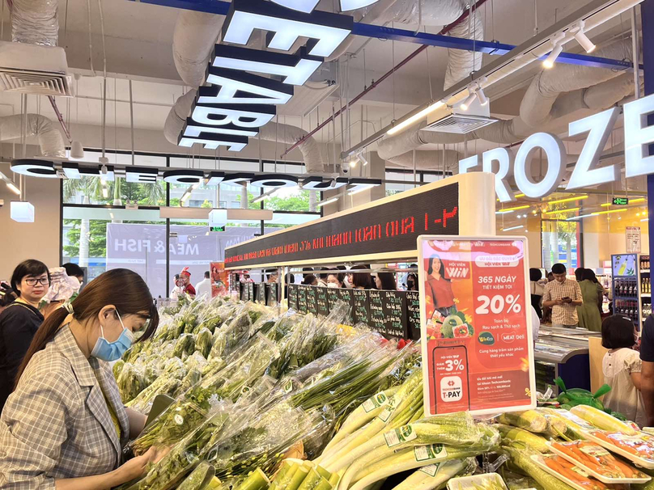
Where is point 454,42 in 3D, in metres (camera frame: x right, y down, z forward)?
(1.39, -2.20, 5.65)

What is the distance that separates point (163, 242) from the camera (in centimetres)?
1399

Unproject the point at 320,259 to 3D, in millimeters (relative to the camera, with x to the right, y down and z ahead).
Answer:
(-47, 96, 3514)

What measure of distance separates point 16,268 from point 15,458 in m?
3.31

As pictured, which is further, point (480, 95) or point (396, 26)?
point (396, 26)

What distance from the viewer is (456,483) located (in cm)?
121

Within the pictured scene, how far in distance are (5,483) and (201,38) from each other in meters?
5.13

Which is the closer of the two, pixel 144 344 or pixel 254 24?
pixel 144 344

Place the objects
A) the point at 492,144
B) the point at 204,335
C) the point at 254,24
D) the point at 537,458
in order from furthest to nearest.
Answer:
the point at 492,144 → the point at 254,24 → the point at 204,335 → the point at 537,458

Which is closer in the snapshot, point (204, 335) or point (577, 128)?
point (204, 335)

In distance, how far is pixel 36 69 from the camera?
4516 millimetres

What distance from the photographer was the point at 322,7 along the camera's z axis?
226 inches

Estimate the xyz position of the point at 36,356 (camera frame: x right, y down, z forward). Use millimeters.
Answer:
(-968, 373, 1729)

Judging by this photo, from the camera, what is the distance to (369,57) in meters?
8.53

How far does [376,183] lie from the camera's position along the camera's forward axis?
1043 cm

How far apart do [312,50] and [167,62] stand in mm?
3845

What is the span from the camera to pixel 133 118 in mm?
11727

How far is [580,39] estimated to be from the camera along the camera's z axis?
3775 millimetres

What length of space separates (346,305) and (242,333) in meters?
0.69

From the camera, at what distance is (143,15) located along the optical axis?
7074 mm

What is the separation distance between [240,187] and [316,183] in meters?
4.77

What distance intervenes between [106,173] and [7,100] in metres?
3.32

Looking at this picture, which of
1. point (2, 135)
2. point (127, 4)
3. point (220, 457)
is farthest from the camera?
point (2, 135)
